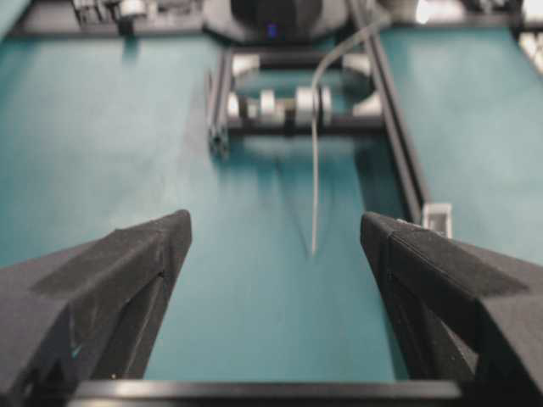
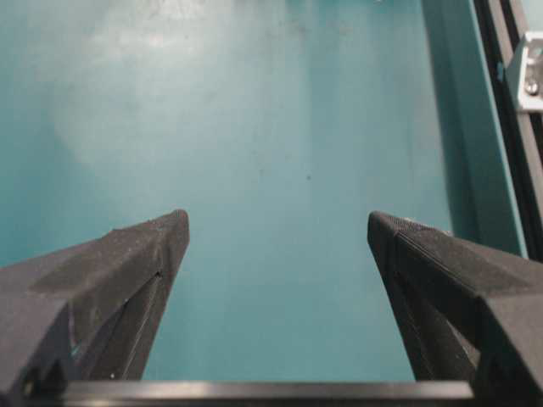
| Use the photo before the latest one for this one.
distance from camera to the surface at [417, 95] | 60.4 cm |
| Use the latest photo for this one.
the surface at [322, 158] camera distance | 30.0 cm |
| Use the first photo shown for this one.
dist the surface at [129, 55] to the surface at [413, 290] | 64.2 cm |
